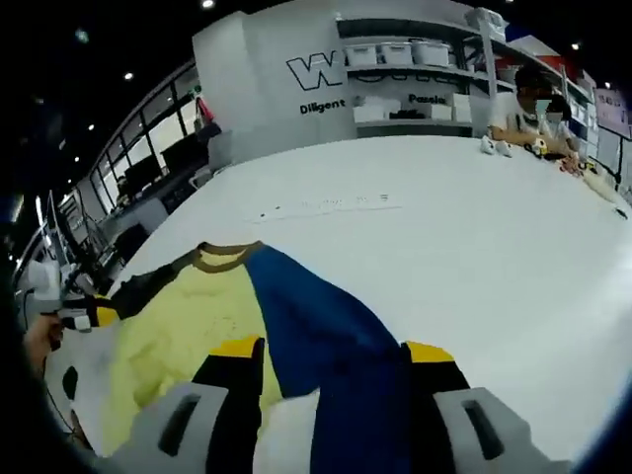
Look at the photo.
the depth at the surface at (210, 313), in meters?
Estimated at 0.214 meters.
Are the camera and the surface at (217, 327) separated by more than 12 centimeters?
Yes.
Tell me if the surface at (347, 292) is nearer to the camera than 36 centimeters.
Yes.
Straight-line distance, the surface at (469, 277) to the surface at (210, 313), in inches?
About 11.9 inches, straight-line.
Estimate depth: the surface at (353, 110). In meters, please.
1.566 meters, roughly.
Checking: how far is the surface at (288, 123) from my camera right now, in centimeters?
88.2 centimeters from the camera.
